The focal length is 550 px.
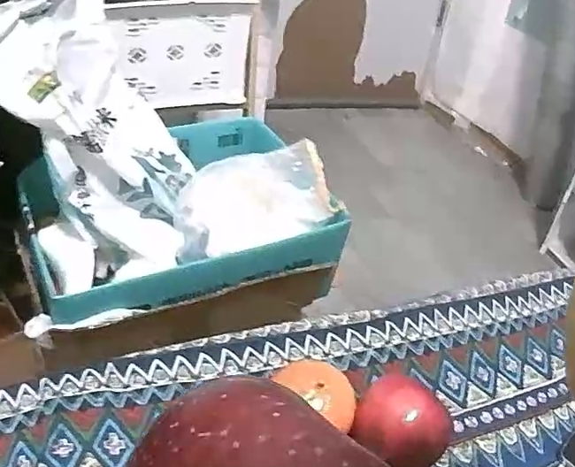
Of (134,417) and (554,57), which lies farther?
(554,57)

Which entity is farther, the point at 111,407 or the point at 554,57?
the point at 554,57

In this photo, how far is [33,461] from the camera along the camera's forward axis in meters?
0.313

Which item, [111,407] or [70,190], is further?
[70,190]

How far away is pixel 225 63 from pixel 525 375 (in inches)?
22.52

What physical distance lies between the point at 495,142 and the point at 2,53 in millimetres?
1648

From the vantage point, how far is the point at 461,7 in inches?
67.72

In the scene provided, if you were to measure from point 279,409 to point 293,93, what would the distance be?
1766 mm

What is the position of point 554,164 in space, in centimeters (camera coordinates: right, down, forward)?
(77.2, -23.6, 145.8)

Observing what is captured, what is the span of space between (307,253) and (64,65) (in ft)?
1.142

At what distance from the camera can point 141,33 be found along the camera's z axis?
26.84 inches

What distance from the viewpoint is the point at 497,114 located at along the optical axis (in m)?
1.748

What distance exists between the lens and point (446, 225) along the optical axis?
1351mm

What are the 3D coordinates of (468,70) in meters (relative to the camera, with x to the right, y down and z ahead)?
(0.622, -0.600, 1.788)

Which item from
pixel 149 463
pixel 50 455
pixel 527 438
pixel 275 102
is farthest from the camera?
pixel 275 102

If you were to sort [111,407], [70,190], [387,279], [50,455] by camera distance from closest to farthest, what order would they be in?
[50,455], [111,407], [70,190], [387,279]

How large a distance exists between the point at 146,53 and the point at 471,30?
1.382 meters

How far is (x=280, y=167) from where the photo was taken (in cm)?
59.8

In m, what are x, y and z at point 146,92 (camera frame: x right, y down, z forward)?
(-0.195, -0.207, 0.739)

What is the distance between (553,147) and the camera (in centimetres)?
144.1

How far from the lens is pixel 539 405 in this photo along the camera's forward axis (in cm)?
43.9

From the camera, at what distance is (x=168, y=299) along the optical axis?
1.780ft

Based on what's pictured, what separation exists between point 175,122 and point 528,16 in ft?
4.345
